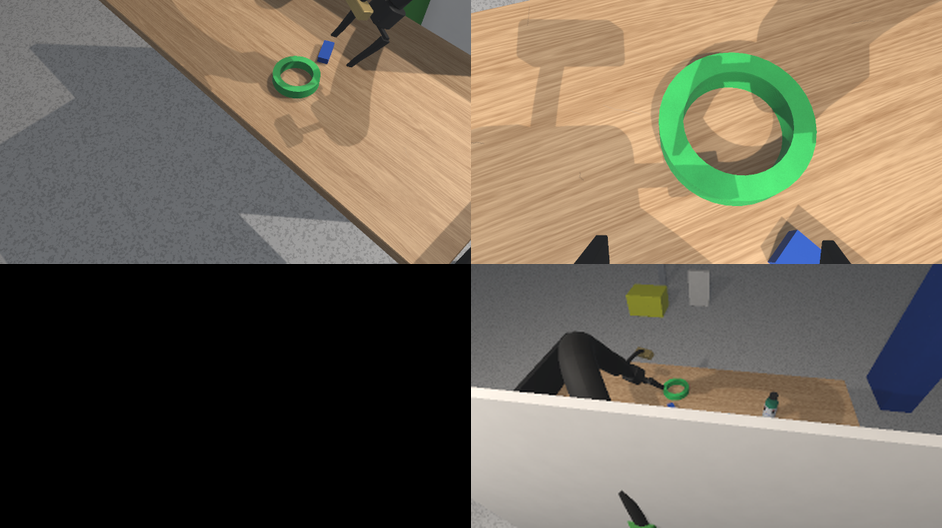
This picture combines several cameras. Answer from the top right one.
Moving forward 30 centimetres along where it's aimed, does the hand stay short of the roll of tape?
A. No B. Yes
A.
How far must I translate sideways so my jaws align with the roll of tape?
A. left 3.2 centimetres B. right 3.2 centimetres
B.
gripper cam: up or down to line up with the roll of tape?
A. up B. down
A.
